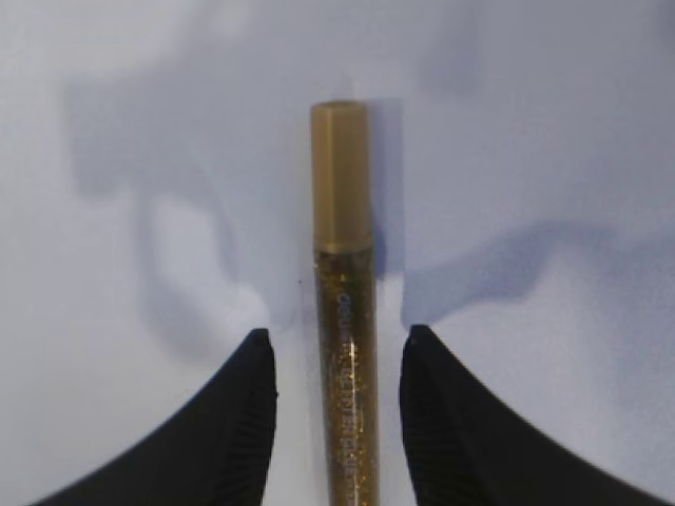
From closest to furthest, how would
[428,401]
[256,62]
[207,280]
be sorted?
[428,401]
[256,62]
[207,280]

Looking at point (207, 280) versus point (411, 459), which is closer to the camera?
point (411, 459)

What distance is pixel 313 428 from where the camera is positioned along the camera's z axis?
15.3cm

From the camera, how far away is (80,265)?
0.141 m

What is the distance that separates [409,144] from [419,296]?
3.9cm

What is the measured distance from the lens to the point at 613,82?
110mm

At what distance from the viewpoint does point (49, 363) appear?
0.155m

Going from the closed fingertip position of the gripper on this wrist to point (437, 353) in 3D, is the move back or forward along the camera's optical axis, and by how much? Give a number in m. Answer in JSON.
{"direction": "back", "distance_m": 0.019}

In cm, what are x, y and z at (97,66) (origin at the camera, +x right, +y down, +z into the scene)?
(-5.6, -3.8, 12.0)

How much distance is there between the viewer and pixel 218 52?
0.382 feet

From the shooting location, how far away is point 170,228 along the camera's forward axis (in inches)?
5.26

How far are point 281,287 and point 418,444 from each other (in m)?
0.054

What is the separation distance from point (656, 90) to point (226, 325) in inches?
4.62

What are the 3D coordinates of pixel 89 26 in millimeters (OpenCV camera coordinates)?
(-56, -46, 117)

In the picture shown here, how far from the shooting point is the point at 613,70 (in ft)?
0.359

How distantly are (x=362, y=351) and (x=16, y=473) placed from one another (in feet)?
0.441

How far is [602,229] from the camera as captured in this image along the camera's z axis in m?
0.122

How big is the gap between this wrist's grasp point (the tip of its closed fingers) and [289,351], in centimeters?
2.7

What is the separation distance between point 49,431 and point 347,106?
0.461ft

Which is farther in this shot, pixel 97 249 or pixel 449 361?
pixel 97 249

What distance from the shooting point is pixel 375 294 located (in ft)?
0.439

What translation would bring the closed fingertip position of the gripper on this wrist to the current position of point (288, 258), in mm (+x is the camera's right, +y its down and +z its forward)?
(-12, -19, 12)

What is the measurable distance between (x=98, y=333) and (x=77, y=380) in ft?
0.064

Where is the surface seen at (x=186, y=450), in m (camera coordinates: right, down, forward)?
(-0.021, 0.030, 0.071)

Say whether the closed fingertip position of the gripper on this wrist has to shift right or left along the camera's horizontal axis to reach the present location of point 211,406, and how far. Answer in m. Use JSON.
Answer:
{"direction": "left", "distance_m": 0.019}

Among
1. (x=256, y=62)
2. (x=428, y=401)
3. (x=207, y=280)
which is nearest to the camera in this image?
(x=428, y=401)
